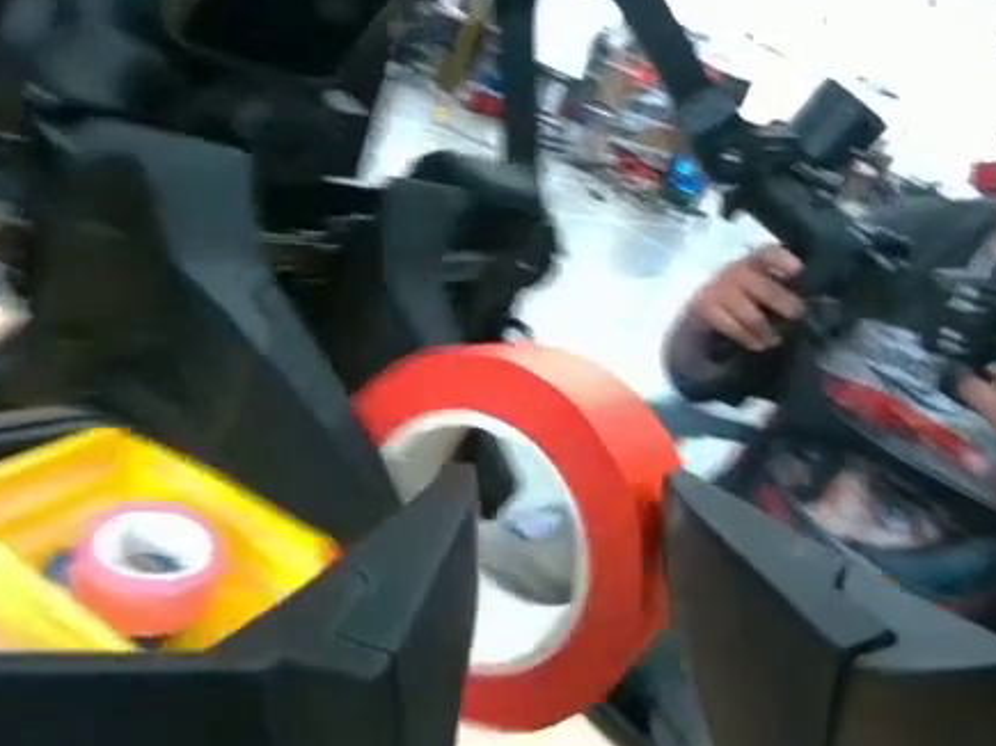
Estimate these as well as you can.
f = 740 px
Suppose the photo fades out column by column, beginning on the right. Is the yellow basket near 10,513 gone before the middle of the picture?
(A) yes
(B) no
B
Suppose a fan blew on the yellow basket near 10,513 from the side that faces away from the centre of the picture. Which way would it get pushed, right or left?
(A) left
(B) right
B
